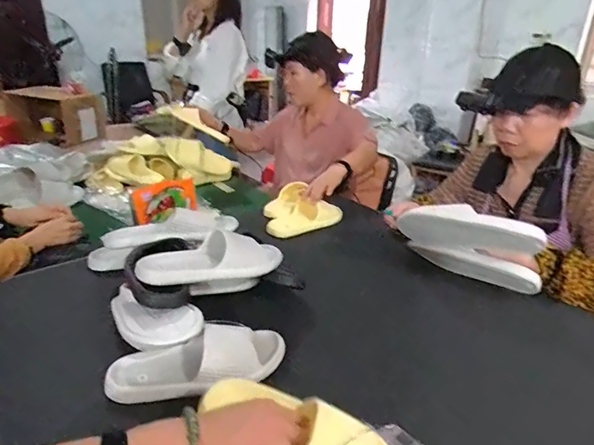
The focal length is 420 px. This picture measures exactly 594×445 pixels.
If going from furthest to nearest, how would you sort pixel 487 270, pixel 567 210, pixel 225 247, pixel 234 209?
pixel 234 209, pixel 567 210, pixel 487 270, pixel 225 247

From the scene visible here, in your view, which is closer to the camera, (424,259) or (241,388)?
(241,388)

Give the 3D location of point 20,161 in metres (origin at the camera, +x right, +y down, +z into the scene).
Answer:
(-1.168, -0.259, 1.774)

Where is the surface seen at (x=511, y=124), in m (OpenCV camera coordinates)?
(0.479, -0.218, 0.936)

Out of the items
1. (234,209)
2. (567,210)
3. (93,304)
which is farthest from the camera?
(234,209)

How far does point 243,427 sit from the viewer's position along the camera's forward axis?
1.401 feet

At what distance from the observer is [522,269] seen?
0.823 meters

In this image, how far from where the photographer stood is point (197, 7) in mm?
1895

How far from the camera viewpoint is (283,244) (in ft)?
3.513

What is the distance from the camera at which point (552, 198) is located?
0.983 meters

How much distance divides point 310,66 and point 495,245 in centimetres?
100.5

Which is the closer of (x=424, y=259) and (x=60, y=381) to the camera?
(x=424, y=259)

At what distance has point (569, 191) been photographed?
0.947 metres

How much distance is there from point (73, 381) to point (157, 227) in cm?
56.5

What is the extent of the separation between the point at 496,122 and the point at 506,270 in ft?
1.132

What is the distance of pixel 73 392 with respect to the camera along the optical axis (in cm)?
113.5

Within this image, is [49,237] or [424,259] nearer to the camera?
[424,259]

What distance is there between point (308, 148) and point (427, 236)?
919 millimetres

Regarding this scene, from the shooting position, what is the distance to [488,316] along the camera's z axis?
874mm

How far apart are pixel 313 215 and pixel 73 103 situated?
1818 mm

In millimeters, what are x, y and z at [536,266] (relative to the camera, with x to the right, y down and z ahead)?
(474, 87, 830)

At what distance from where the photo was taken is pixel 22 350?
108.5 centimetres

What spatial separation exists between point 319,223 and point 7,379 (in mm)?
908
